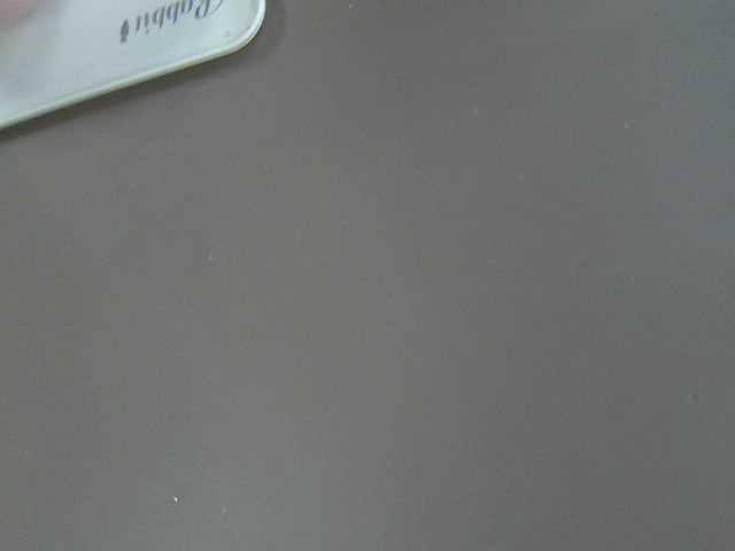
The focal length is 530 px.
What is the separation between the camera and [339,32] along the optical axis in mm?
362

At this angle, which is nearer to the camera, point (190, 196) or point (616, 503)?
point (616, 503)

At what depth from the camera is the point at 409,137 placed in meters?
0.35

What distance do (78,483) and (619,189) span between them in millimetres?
432

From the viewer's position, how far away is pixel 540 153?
340 millimetres

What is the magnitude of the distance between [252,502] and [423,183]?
0.25 meters

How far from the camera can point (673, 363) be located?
327 millimetres

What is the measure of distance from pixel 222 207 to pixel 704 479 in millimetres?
357

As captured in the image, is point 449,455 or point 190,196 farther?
point 190,196

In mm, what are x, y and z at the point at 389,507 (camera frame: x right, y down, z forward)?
(15, 154, 357)

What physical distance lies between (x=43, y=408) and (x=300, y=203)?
25.2cm

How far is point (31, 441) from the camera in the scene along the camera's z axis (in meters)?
0.41

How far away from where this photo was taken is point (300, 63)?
1.203 ft

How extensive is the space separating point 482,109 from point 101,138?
27.4cm

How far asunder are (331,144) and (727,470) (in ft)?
1.06

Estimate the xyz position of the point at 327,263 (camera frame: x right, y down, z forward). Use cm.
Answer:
(-2.7, -1.0, 36.4)

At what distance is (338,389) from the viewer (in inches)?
14.30

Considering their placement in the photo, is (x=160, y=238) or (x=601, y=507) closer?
(x=601, y=507)

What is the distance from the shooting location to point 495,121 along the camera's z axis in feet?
1.13

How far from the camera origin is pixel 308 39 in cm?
36.6

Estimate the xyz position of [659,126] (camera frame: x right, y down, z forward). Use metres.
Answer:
(0.179, -0.093, 0.327)
